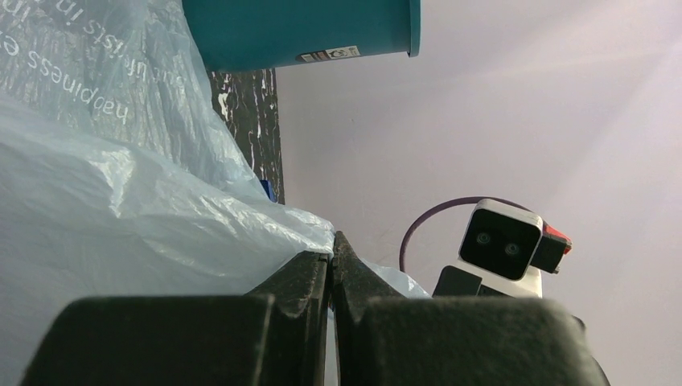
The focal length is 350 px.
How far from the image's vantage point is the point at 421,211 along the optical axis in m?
0.70

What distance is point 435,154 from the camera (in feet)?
2.31

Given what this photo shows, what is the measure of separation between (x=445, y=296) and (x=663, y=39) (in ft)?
2.60

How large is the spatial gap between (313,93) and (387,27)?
1.472 ft

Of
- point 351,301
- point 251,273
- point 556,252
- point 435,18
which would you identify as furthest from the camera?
point 435,18

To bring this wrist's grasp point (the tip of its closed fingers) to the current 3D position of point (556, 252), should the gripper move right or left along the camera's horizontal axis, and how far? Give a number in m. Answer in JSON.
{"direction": "right", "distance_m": 0.139}

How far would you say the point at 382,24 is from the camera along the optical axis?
1.066 ft

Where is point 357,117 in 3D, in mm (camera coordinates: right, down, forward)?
(48, -167, 739)

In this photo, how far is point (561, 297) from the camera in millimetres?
645

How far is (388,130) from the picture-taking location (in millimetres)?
724

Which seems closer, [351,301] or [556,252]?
[351,301]

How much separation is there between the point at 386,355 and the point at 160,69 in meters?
0.30

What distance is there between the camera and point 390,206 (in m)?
0.71

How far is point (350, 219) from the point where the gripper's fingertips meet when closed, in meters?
0.58

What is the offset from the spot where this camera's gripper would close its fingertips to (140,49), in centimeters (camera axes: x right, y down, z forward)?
(-14.5, -12.9, 11.2)

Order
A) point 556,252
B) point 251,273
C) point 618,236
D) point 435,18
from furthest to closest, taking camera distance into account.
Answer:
point 435,18 → point 618,236 → point 556,252 → point 251,273

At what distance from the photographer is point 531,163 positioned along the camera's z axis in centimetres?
67.0

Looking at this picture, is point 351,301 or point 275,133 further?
point 275,133

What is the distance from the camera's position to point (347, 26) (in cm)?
32.7

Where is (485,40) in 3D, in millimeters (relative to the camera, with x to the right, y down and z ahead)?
(307, -318, 703)

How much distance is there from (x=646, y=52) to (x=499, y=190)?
369 millimetres

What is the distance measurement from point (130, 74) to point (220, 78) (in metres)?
0.27

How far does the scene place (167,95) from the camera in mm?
270

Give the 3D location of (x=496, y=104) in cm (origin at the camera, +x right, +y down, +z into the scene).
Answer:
(32.3, -18.3, 69.0)

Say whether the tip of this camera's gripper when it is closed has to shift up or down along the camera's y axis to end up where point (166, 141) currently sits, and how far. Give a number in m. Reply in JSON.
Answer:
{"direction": "up", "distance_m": 0.059}

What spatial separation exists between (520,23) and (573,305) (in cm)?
55.8

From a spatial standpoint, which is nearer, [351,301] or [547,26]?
[351,301]
